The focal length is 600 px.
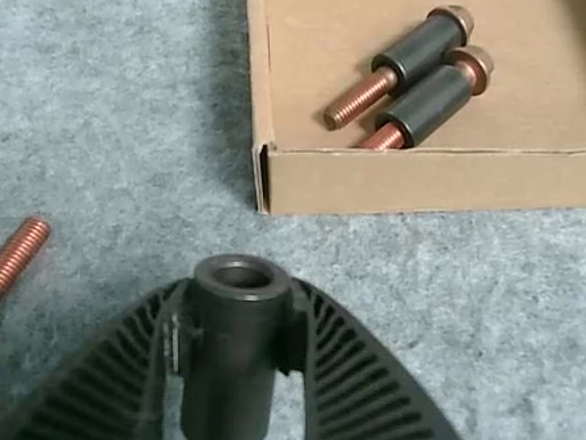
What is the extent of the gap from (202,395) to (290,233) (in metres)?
0.084

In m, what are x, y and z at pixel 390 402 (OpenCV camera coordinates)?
(0.014, 0.027, 0.091)

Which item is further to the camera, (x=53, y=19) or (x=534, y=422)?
(x=53, y=19)

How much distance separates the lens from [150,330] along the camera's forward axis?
109 mm

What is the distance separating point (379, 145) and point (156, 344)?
124 millimetres

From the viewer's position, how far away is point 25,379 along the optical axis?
0.174m

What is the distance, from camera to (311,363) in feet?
0.328

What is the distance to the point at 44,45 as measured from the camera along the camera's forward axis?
0.241 m

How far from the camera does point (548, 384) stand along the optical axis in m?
0.179

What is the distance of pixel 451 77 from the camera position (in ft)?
0.704

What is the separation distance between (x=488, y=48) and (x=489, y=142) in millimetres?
49

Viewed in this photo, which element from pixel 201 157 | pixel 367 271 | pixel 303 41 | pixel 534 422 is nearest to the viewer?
pixel 534 422

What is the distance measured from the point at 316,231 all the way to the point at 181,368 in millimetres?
91

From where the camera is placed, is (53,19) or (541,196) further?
(53,19)

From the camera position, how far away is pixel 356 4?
25.7 cm

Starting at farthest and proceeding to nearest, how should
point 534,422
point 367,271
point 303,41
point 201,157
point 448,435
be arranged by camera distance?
point 303,41, point 201,157, point 367,271, point 534,422, point 448,435

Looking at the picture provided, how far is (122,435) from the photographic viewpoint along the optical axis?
0.084 m

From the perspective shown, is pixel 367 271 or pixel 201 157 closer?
pixel 367 271

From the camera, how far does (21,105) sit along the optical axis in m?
0.225

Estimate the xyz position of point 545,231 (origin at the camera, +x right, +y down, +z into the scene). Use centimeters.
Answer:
(8.4, 0.4, 20.4)

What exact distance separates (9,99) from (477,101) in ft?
0.592

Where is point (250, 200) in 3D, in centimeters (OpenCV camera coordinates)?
(-1.5, -0.7, 20.6)

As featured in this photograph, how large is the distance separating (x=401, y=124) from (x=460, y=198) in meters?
0.032
